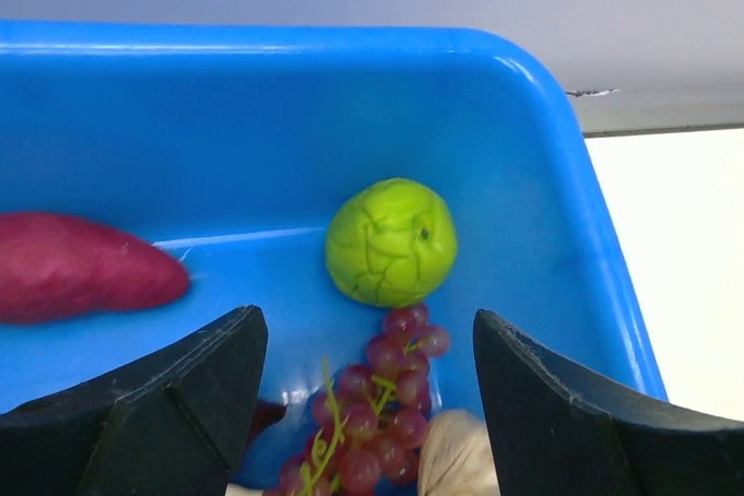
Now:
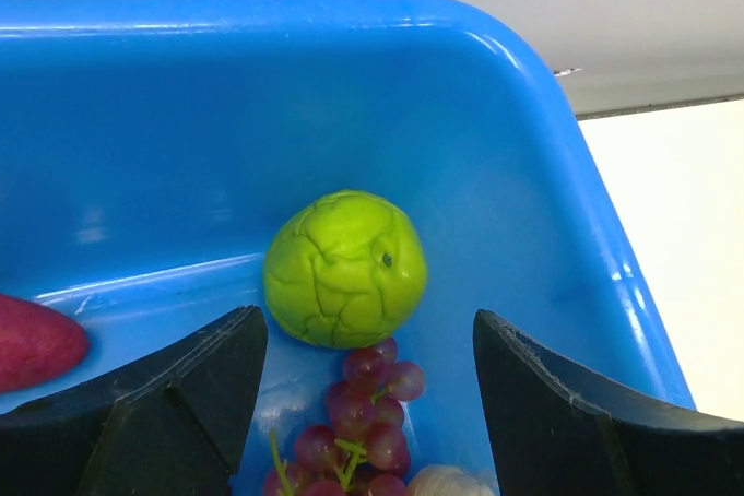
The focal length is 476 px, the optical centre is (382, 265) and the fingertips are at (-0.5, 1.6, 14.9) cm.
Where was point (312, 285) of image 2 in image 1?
[364, 249]
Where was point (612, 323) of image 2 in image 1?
[593, 285]
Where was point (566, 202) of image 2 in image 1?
[565, 193]
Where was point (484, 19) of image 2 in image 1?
[514, 48]
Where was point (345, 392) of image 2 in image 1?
[383, 342]
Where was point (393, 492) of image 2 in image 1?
[415, 423]
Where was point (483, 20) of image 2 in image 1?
[513, 49]
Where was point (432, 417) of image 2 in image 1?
[452, 373]
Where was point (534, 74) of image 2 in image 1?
[550, 95]
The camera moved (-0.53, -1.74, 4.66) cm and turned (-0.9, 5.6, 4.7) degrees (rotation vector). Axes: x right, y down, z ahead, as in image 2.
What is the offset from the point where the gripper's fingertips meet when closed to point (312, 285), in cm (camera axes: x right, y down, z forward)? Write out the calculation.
Same point in image 1: (364, 249)
Lens distortion: small
With the camera's turn undone = (364, 249) rotated by (0.9, -5.6, -4.7) degrees = (316, 245)
Shift in y = 245 − 285 = -40 px
Pixels from centre = 245 − 265 = -20 px
Depth = (focal length × move down − pixels from centre × move ahead) / shift = (476 × (-1.74) − (-20) × 4.66) / (-40) = (-828.24 − (-93.2)) / (-40) = -735.04 / (-40) = 18.4 cm
Right of the camera = (x − centre x) × depth / focal length = (312 − 382) × 18.4 / 476 = -2.7 cm
Down from the camera = (y − centre y) × depth / focal length = (285 − 265) × 18.4 / 476 = 0.8 cm
From the fingertips = (right, down, depth) − fingertips = (-2.7, 0.8, 18.4) − (-0.5, 1.6, 14.9) = (-2.2, -0.8, 3.5) cm
Would the fingertips close on that exact spot? no
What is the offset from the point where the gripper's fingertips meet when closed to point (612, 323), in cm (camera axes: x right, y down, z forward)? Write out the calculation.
Same point in image 1: (593, 285)
Lens distortion: small
With the camera's turn undone = (593, 285) rotated by (0.9, -5.6, -4.7) degrees = (540, 262)
Shift in x = 540 − 612 = -72 px
Pixels from centre = 540 − 382 = 158 px
Depth = (focal length × move right − pixels from centre × move ahead) / shift = (476 × (-0.53) − 158 × 4.66) / (-72) = (-252.28 − 736.28) / (-72) = -988.56 / (-72) = 13.7 cm
Right of the camera = (x − centre x) × depth / focal length = (612 − 382) × 13.7 / 476 = 6.6 cm
Down from the camera = (y − centre y) × depth / focal length = (323 − 265) × 13.7 / 476 = 1.7 cm
From the fingertips = (right, down, depth) − fingertips = (6.6, 1.7, 13.7) − (-0.5, 1.6, 14.9) = (7.1, 0.1, -1.2) cm
Would the fingertips close on that exact spot? no
